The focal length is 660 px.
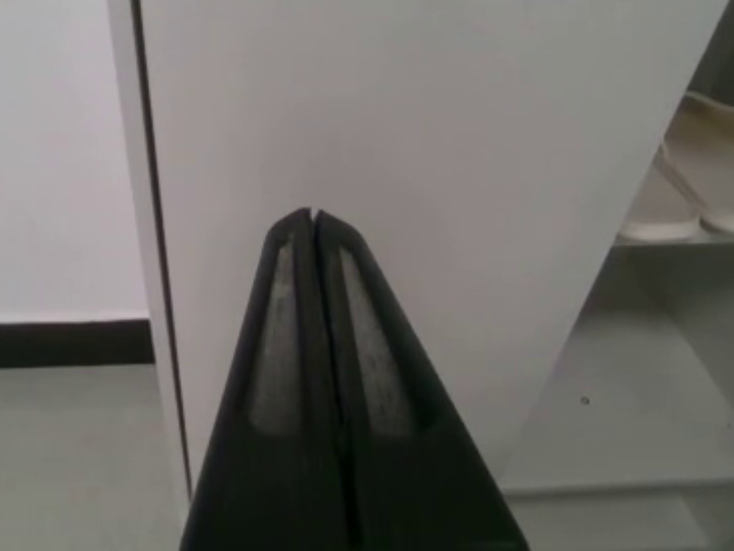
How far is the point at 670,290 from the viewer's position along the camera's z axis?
0.654m

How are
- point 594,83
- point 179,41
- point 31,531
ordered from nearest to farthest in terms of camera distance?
point 179,41 < point 594,83 < point 31,531

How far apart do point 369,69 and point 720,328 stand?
0.466 metres

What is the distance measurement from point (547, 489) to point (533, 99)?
340 mm

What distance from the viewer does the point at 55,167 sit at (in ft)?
1.684

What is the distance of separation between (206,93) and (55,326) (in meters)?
0.477

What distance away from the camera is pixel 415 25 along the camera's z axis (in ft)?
0.772

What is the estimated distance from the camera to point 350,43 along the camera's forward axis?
234mm

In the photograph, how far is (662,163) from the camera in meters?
0.469

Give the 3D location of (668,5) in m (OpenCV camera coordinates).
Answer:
(0.106, -0.097, 0.253)

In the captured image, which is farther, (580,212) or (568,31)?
(580,212)

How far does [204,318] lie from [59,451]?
387mm

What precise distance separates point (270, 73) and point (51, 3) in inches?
11.60

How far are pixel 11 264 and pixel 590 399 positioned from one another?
520mm

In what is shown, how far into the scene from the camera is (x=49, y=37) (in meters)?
0.444

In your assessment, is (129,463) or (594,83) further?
(129,463)

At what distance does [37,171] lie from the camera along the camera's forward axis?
51.3 cm

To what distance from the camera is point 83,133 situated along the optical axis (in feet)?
1.638

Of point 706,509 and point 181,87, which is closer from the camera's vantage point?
point 181,87

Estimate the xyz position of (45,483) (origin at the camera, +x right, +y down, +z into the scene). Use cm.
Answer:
(-29.6, 19.3, 57.1)

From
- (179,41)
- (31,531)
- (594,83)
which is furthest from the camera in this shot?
(31,531)

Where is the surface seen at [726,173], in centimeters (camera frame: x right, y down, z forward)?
(22.7, -6.6, 46.3)

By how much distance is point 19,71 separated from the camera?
0.456m
